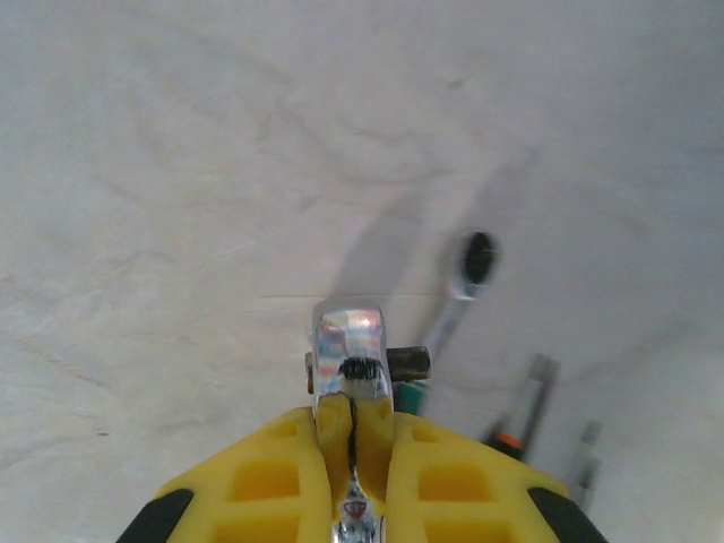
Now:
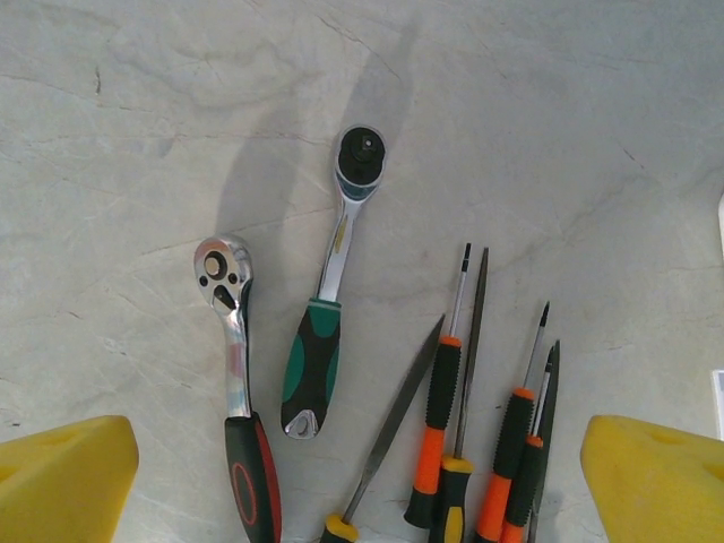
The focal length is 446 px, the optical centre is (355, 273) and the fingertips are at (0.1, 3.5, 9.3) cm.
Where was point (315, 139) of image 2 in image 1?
[434, 229]
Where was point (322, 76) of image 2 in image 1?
[453, 175]
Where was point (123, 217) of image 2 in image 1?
[253, 259]
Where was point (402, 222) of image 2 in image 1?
[490, 322]
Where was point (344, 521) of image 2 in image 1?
out of view
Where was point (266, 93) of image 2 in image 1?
[403, 177]
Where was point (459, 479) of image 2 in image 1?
out of view
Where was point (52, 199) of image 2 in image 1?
[194, 227]
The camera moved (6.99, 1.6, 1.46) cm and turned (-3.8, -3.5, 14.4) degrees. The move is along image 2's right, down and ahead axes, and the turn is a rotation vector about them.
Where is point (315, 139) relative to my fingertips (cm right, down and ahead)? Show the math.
In image 1: (434, 229)
Lens distortion: small
With the camera's turn undone = (434, 229) rotated by (3.8, 3.5, -14.4) degrees = (446, 176)
Shift in x = 446 − 315 = 131 px
Pixels from centre = 446 − 355 = 91 px
Depth = (focal length × move right − pixels from centre × move ahead) ÷ shift = (446 × 6.99 − 91 × 1.46) ÷ 131 = (3117.54 − 132.86) ÷ 131 = 2984.68 ÷ 131 = 22.8 cm
Right of the camera = (x − centre x) × depth ÷ focal length = (315 − 355) × 22.8 ÷ 446 = -2.0 cm
Down from the camera = (y − centre y) × depth ÷ focal length = (139 − 273) × 22.8 ÷ 446 = -6.9 cm
Offset = (right, down, depth) − fingertips = (-2.0, -6.9, 22.8) − (0.1, 3.5, 9.3) = (-2.1, -10.4, 13.5) cm
Between the fingers? no
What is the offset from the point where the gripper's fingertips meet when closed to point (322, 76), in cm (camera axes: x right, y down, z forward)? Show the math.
In image 1: (453, 175)
Lens distortion: small
With the camera's turn undone = (453, 175) rotated by (3.8, 3.5, -14.4) degrees = (452, 117)
Shift in x = 452 − 322 = 130 px
Pixels from centre = 452 − 355 = 97 px
Depth = (focal length × move right − pixels from centre × move ahead) ÷ shift = (446 × 6.99 − 97 × 1.46) ÷ 130 = (3117.54 − 141.62) ÷ 130 = 2975.92 ÷ 130 = 22.9 cm
Right of the camera = (x − centre x) × depth ÷ focal length = (322 − 355) × 22.9 ÷ 446 = -1.7 cm
Down from the camera = (y − centre y) × depth ÷ focal length = (76 − 273) × 22.9 ÷ 446 = -10.1 cm
Offset = (right, down, depth) − fingertips = (-1.7, -10.1, 22.9) − (0.1, 3.5, 9.3) = (-1.8, -13.6, 13.6) cm
Between the fingers? no
